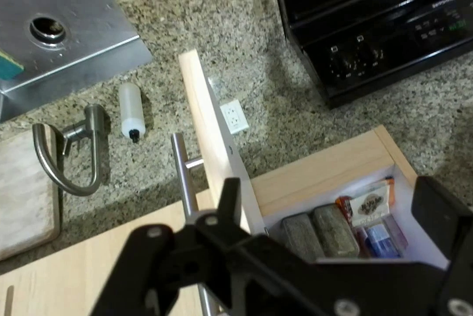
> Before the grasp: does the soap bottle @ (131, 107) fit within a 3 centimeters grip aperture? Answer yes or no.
No
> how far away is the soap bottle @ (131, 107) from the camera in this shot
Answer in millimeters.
945
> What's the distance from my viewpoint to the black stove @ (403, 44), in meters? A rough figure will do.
0.83
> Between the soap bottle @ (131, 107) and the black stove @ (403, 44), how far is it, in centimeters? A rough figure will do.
77
